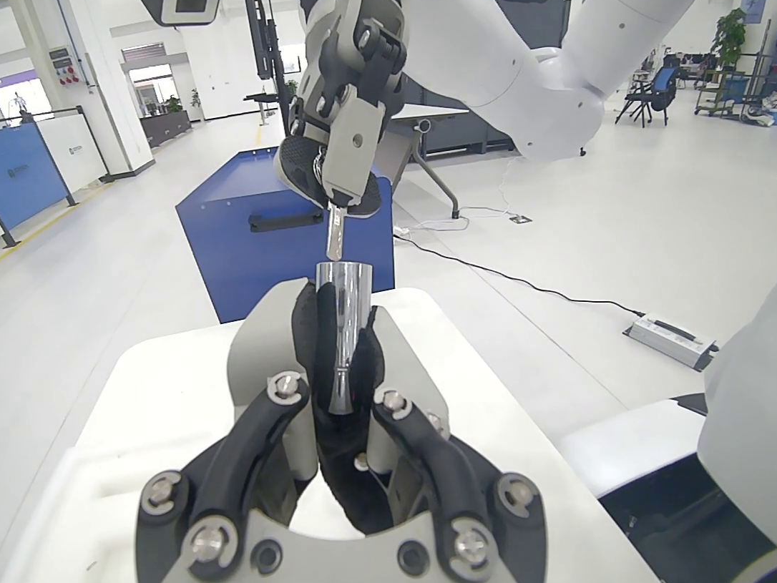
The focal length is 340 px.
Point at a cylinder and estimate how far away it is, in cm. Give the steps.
Pixel: (343, 282)
Edge pixels: (337, 414), (344, 262)
Span in the image = √((344 - 337)² + (414 - 262)²) = 152 px
Actual span ≈ 5.0 cm
Depth = focal length × actual span / span in the image = 340 × 5.0 / 152 = 11.2 cm
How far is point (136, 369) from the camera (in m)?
0.589
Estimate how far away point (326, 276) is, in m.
0.119
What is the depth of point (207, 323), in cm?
178.6
